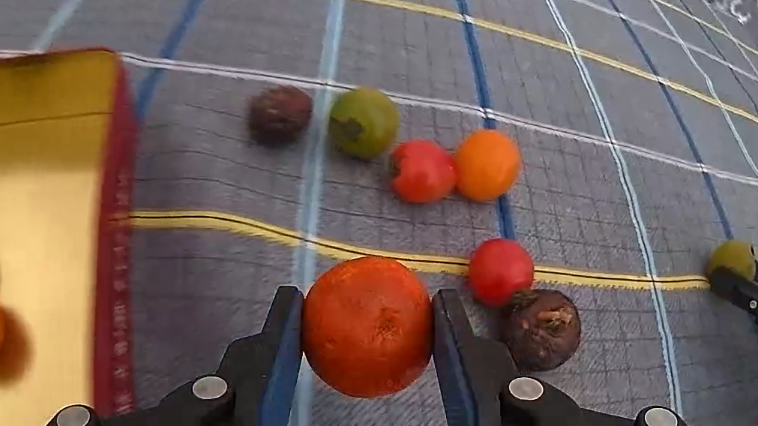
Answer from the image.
Does the dark brown fruit at (277,117) span more than 52 millimetres in width?
(A) No
(B) Yes
(A) No
If the robot picked up the dark brown fruit at (277,117), which horizontal direction would it need to carry it to reach the red tomato at (502,266)?
(A) left
(B) right
(B) right
Quick check: is the red tomato at (502,266) more than 20 millimetres wide?
(A) No
(B) Yes
(B) Yes
quick one: in the image, would the red tomato at (502,266) go down or up to get to the dark brown fruit at (277,117)?
(A) down
(B) up
(B) up
right or left: where does the dark wrinkled fruit at (540,330) have to go to get to the dark brown fruit at (277,117)?
(A) left
(B) right
(A) left
Should the dark wrinkled fruit at (540,330) go down or up in the frame in order to reach the red tomato at (502,266)?
(A) up
(B) down
(A) up
